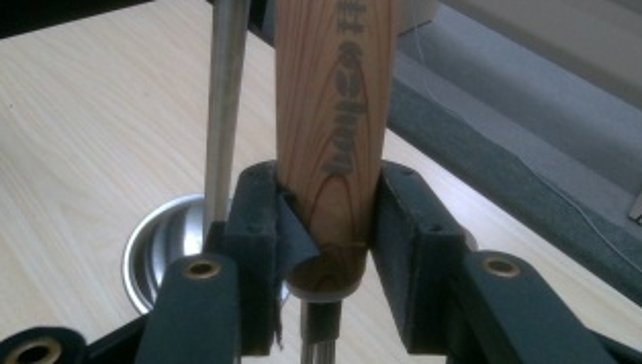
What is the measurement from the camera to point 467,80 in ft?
6.506

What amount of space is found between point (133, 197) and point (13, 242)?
4.13 inches

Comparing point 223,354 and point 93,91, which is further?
point 93,91

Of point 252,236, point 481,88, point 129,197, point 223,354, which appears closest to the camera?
point 223,354

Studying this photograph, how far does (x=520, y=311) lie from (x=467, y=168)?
161.3cm

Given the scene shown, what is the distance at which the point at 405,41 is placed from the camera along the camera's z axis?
2.105 metres

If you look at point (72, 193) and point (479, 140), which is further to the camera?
point (479, 140)

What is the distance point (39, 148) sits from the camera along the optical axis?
1.391ft

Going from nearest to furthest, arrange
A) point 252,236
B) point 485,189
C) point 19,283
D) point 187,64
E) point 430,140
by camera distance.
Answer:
point 252,236
point 19,283
point 187,64
point 485,189
point 430,140

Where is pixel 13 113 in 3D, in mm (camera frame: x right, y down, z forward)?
(-329, -73, 445)

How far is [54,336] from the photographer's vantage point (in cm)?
5.9

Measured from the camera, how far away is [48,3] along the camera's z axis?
118.1 cm

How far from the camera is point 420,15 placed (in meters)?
2.180

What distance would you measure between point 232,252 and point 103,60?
1.810 ft

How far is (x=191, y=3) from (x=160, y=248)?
1.475 feet

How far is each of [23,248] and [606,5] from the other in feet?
5.206

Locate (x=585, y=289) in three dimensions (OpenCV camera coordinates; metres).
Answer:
(0.260, 0.106, 0.462)

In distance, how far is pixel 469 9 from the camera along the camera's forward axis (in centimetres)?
164.0

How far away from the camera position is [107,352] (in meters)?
0.063

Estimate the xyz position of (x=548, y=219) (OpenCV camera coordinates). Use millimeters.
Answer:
(744, 123, 1522)

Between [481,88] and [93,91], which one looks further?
[481,88]

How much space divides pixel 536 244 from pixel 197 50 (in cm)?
47.6

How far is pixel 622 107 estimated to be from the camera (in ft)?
6.894
